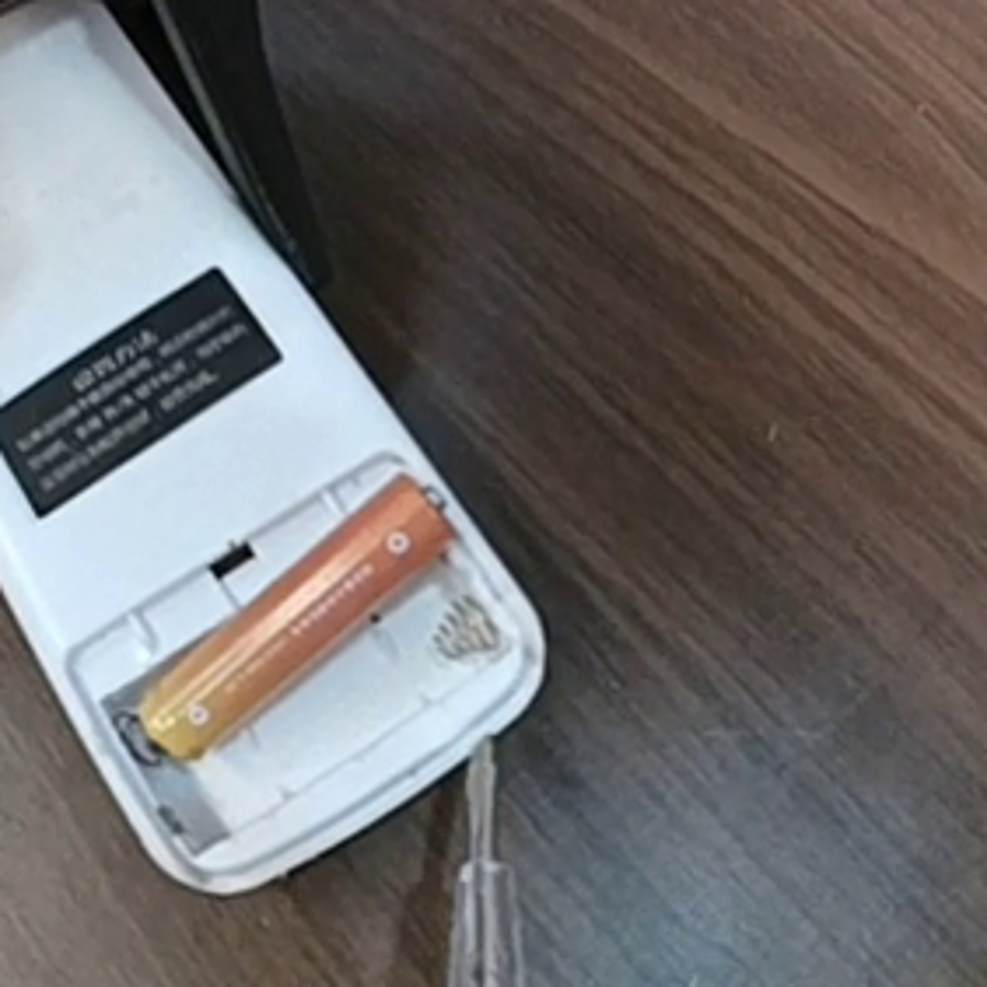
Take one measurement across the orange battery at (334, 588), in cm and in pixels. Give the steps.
Physical size ≈ 4.2 cm
Edge pixels: (155, 739), (434, 505)
Apparent size = √((434 - 155)² + (739 - 505)²) = 364 px
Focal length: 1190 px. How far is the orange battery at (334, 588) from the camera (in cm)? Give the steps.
Distance = focal length · physical size / apparent size = 1190 · 4.2 / 364 = 13.7 cm
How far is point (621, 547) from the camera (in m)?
0.170
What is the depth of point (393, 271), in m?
0.188
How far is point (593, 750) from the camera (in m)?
0.159
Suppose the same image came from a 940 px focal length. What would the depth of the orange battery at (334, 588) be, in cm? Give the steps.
Distance = focal length · physical size / apparent size = 940 · 4.2 / 364 = 10.8 cm
